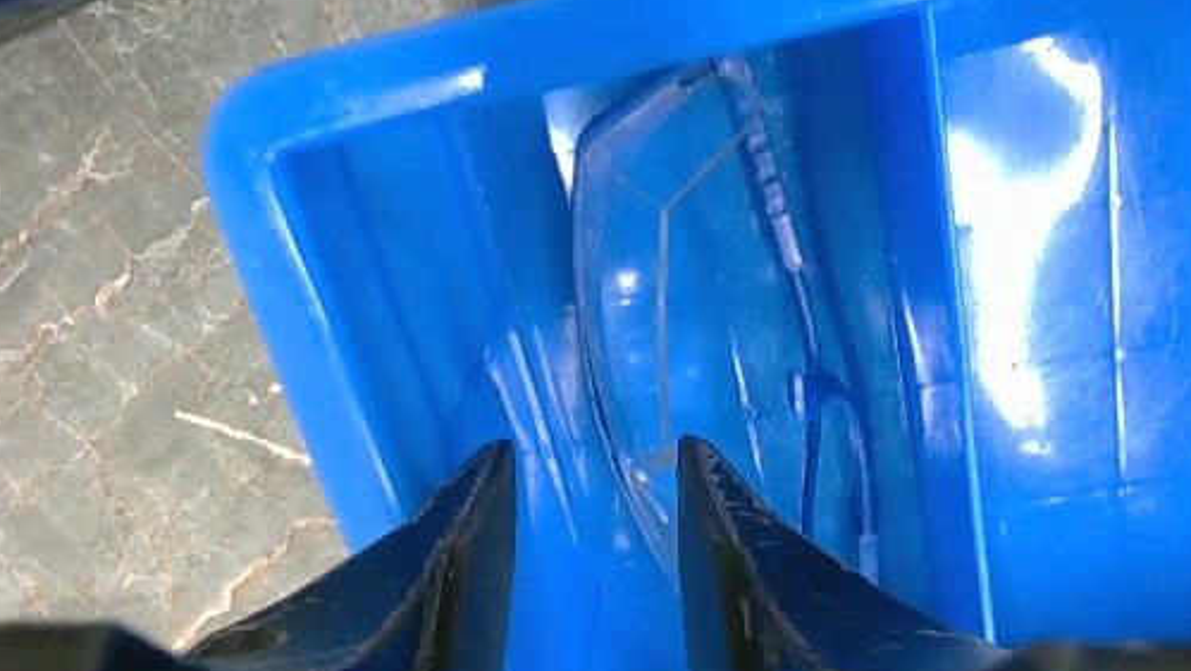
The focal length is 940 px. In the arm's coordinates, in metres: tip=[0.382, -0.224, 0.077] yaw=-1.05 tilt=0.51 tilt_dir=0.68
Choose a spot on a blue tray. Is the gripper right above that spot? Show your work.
Blue tray: at (1060, 91)
Spot straight below the gripper: (622, 333)
Offset right in the picture: about 0.084 m
Offset up in the picture: about 0.051 m
Picture right, in the arm's axes = (cos(yaw), sin(yaw)) = (cos(-1.05), sin(-1.05)) = (0.498, -0.867)
Picture up, in the arm's axes = (-sin(yaw), cos(yaw)) = (0.867, 0.498)
Move = offset right * picture right + offset up * picture up = 0.084 * (0.498, -0.867) + 0.051 * (0.867, 0.498) = (0.086, -0.047) m
Goal = tip + move = (0.382, -0.224) + (0.086, -0.047) = (0.468, -0.271) m
Length of the move = sqrt(0.086^2 + (-0.047)^2) = 0.098 m
Lined up (within 0.02 m)? 0.098 >= 0.02, so no
